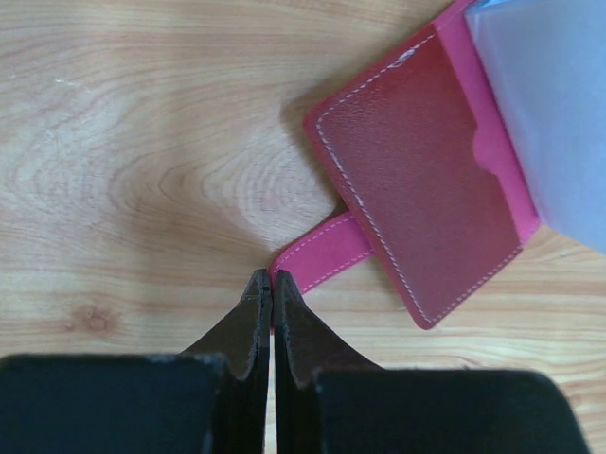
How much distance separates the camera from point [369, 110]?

It's roughly 5.7 inches from the lens.

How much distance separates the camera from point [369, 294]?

It's roughly 6.9 inches from the lens.

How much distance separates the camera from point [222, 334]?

It's roughly 3.4 inches from the lens.

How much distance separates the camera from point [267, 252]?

It's roughly 6.1 inches from the lens.

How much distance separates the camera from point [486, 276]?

It's roughly 6.9 inches from the lens.

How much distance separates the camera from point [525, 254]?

It's roughly 7.8 inches from the lens.

